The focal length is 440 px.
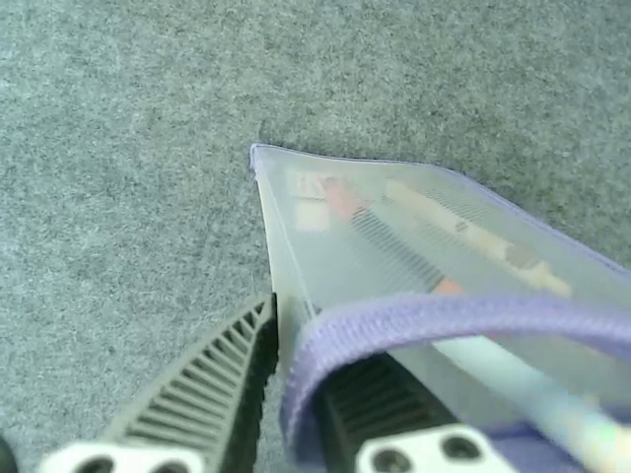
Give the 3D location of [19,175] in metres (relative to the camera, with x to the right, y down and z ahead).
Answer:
(-0.180, -0.038, 0.272)

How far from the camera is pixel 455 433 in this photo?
0.077m

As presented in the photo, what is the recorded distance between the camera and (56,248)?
10.66 inches

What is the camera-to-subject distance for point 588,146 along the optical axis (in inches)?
12.08

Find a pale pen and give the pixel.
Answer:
(503, 379)

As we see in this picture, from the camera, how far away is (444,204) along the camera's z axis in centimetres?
28.2

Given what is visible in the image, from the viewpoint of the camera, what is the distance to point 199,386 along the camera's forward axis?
94 millimetres

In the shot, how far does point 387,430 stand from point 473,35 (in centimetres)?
29.7

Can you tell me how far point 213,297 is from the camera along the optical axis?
0.277 m

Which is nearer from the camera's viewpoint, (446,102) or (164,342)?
(164,342)

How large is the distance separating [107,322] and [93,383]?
37mm

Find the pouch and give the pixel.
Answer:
(393,247)

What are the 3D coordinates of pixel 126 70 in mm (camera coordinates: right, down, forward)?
(-118, -106, 282)

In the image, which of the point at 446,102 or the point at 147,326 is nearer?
the point at 147,326

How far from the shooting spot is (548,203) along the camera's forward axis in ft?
0.988

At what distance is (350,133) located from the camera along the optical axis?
0.958 feet

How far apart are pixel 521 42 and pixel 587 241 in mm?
143

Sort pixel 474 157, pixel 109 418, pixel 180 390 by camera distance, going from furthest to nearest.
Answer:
pixel 474 157 > pixel 109 418 > pixel 180 390

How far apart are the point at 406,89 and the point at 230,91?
116 millimetres
